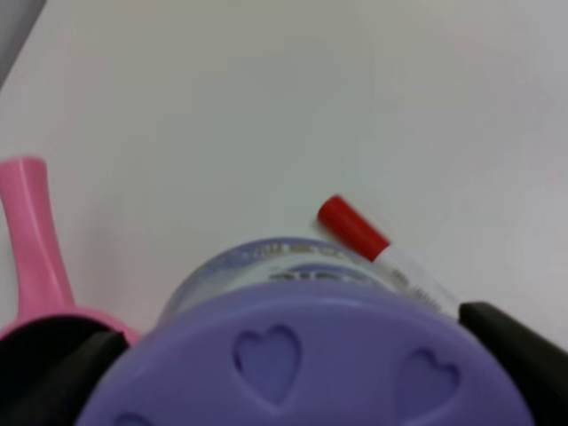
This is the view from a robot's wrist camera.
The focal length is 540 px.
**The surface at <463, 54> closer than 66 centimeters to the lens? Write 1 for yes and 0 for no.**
1

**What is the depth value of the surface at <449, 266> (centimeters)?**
In camera coordinates, the surface at <449, 266> has a depth of 24.8 centimeters.

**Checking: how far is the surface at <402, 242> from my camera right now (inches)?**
Seen from the camera, the surface at <402, 242> lies at a depth of 10.1 inches.

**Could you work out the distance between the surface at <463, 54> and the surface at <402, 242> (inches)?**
The distance separating the surface at <463, 54> and the surface at <402, 242> is roughly 4.3 inches.

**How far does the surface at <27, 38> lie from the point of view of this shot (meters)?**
The camera sees the surface at <27, 38> at a depth of 0.363 meters.

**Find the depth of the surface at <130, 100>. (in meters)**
The surface at <130, 100> lies at roughly 0.322 meters from the camera.

